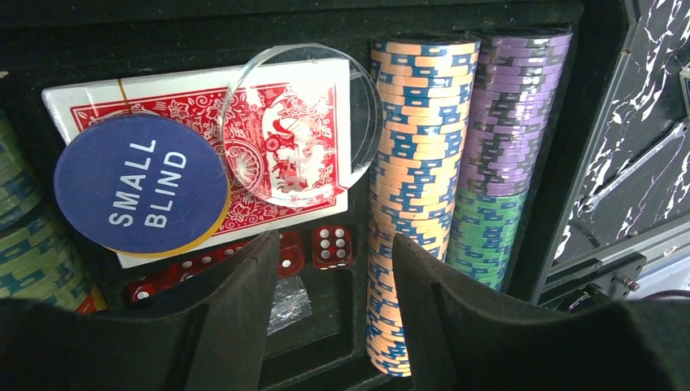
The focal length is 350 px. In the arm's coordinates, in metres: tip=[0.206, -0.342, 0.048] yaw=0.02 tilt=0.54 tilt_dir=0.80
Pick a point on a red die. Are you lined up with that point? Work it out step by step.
Red die: pixel (331, 238)
Going straight down, the gripper lands at: (325, 230)
Offset right in the image ~ 0.002 m
Offset up in the image ~ -0.004 m
Image right, in the arm's axes = (cos(yaw), sin(yaw)) = (cos(0.02), sin(0.02)) = (1.000, 0.020)
Image up, in the arm's axes = (-sin(yaw), cos(yaw)) = (-0.020, 1.000)
Move = offset right * image right + offset up * image up = 0.002 * (1.000, 0.020) + (-0.004) * (-0.020, 1.000) = (0.002, -0.004) m
New position = tip + move = (0.206, -0.342) + (0.002, -0.004) = (0.208, -0.346) m
Length of the move = sqrt(0.002**2 + (-0.004)**2) = 0.004 m
Lined up (within 0.02 m)? 0.004 < 0.02, so yes
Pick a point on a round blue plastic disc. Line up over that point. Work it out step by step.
Round blue plastic disc: pixel (142, 189)
Going straight down, the gripper lands at: (325, 230)
Offset right in the image ~ -0.064 m
Offset up in the image ~ 0.037 m
Image right, in the arm's axes = (cos(yaw), sin(yaw)) = (cos(0.02), sin(0.02)) = (1.000, 0.020)
Image up, in the arm's axes = (-sin(yaw), cos(yaw)) = (-0.020, 1.000)
Move = offset right * image right + offset up * image up = -0.064 * (1.000, 0.020) + 0.037 * (-0.020, 1.000) = (-0.065, 0.036) m
New position = tip + move = (0.206, -0.342) + (-0.065, 0.036) = (0.141, -0.306) m
Length of the move = sqrt((-0.065)**2 + 0.036**2) = 0.074 m
Lined up before moving (within 0.02 m)? 0.074 >= 0.02, so no
